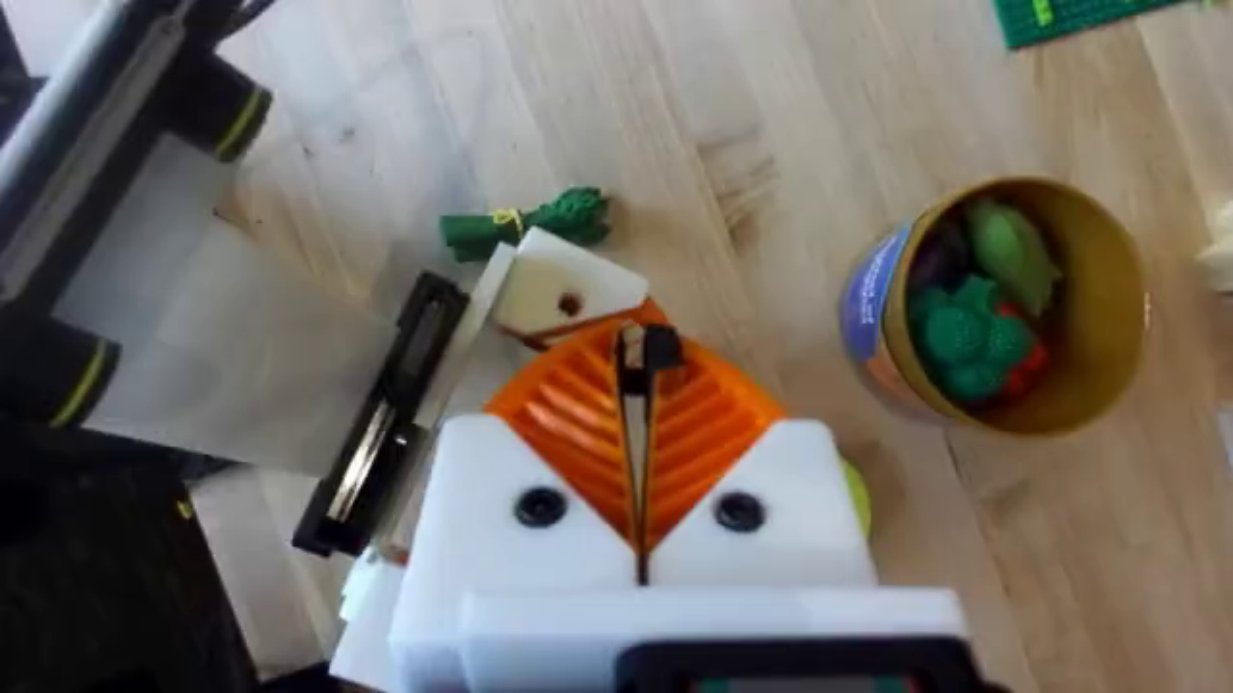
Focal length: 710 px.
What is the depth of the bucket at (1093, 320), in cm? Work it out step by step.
Real size ≈ 13.7 cm
Edge pixels: (972, 424), (1020, 177)
Apparent size = √((1020 − 972)² + (424 − 177)²) = 252 px
Depth = focal length × real size / apparent size = 710 × 13.7 / 252 = 38.6 cm
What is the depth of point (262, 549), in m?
0.421
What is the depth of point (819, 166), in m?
0.461
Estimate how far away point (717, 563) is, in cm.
13.2
